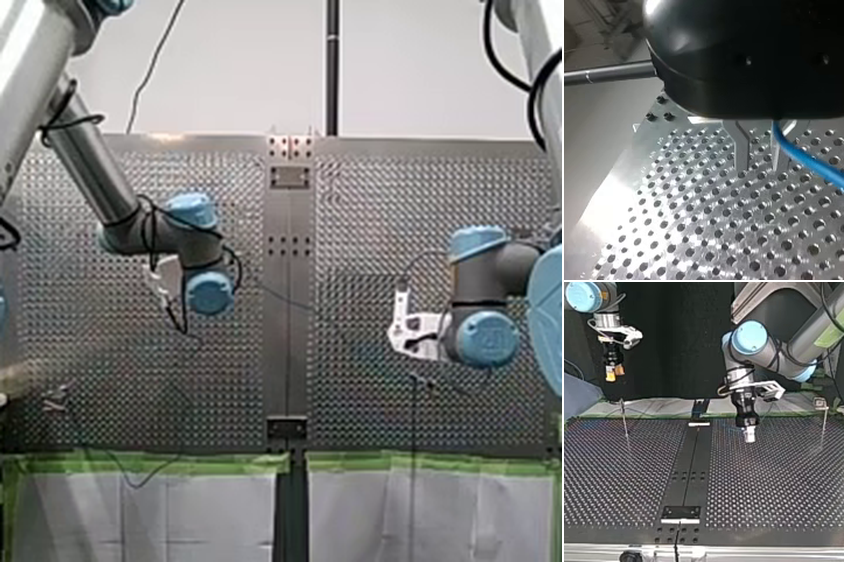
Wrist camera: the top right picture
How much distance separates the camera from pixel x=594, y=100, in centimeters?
Approx. 211 centimeters.
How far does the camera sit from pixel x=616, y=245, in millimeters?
Approx. 338 millimeters.
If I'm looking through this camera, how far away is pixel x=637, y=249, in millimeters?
Approx. 322 millimeters.
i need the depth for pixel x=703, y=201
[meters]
Approx. 0.32 meters.
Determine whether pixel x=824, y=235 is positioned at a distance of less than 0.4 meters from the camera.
Yes.
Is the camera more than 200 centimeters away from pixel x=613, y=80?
No.
